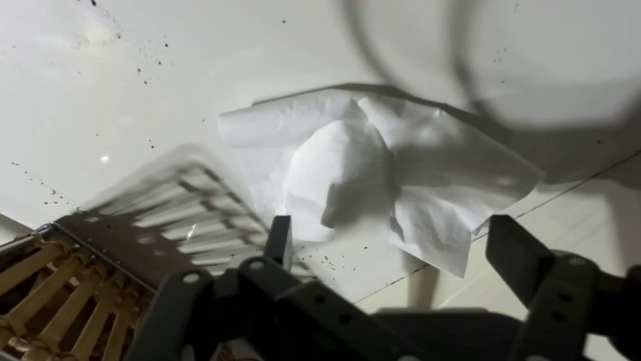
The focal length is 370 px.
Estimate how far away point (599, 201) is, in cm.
21.6
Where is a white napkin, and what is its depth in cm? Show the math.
Pixel: (332, 146)
Edges: (224, 140), (508, 206)
Size in pixels = √((508 − 224)² + (206 − 140)²) = 292 px
True size ≈ 15.4 cm
Distance from the camera = focal length × true size ÷ size in pixels = 370 × 15.4 ÷ 292 = 19.5 cm
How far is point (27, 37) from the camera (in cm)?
17.2
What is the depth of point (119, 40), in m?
0.170
